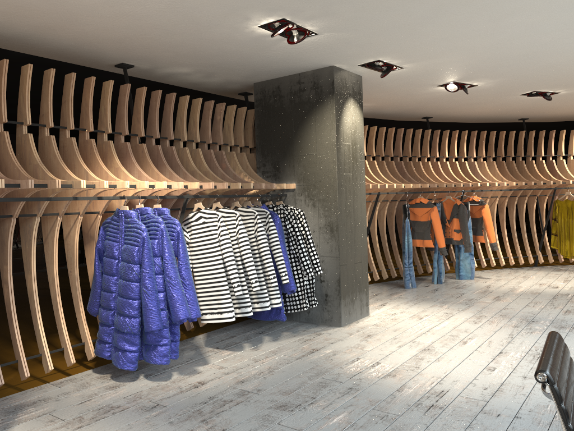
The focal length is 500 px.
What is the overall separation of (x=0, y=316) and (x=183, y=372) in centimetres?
380

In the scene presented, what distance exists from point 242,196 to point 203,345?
1.51 metres

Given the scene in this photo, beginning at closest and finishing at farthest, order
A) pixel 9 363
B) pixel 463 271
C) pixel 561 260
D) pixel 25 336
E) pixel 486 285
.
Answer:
pixel 9 363 → pixel 25 336 → pixel 486 285 → pixel 463 271 → pixel 561 260

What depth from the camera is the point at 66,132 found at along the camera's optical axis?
14.1ft

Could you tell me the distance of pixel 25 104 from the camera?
13.0ft

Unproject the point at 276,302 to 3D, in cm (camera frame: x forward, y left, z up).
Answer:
(490, 10, -94)

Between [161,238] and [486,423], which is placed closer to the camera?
[486,423]

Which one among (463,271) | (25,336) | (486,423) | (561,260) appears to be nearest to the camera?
(486,423)

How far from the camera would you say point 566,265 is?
9.19 m

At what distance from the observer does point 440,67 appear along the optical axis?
549 cm

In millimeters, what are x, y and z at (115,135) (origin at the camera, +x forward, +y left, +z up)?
(4790, 1650, 688)

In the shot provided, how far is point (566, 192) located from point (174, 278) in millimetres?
7528

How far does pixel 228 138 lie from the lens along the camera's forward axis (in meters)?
5.89

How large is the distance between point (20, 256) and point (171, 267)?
826 cm

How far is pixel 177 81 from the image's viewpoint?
18.8 ft

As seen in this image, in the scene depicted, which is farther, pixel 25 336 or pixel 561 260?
pixel 561 260

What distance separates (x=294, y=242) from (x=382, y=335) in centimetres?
128

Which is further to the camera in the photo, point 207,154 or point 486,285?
point 486,285

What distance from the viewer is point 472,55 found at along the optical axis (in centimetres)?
505

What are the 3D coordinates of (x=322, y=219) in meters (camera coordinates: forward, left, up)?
(5.40, -0.38, -0.14)

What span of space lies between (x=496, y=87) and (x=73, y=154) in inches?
209

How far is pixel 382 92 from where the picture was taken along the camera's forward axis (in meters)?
6.70

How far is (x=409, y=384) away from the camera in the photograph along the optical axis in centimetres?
360
